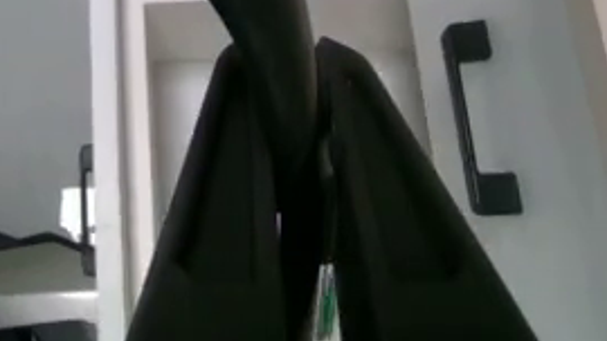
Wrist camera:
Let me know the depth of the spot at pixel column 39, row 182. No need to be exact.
Somewhere near 96 centimeters.

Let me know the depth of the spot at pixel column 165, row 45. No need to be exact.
Somewhere near 62 centimeters.

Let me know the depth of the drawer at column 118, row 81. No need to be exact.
Somewhere near 49 centimeters.

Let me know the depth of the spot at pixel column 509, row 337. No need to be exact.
Somewhere near 8 centimeters.

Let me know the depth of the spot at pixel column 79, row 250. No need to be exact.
Somewhere near 76 centimeters.

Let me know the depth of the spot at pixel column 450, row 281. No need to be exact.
Somewhere near 8 centimeters.

